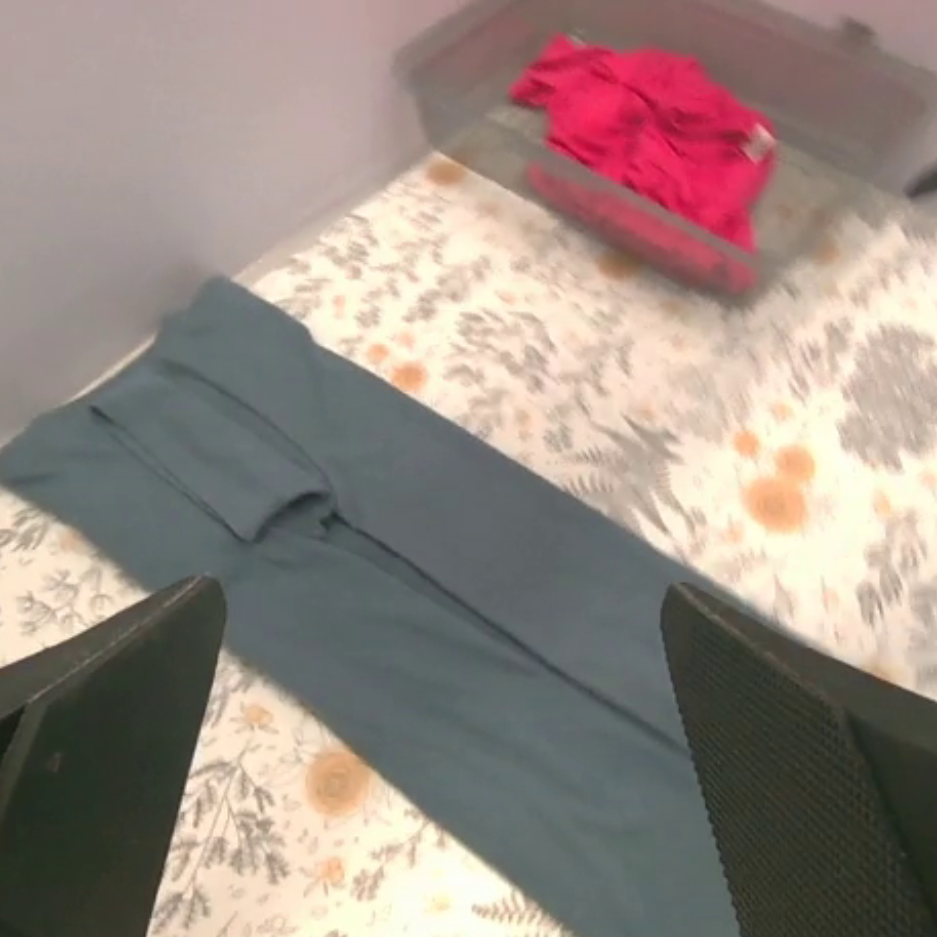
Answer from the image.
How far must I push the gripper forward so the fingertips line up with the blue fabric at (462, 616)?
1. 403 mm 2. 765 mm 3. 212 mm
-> 3
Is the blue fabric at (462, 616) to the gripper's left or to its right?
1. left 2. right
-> 2
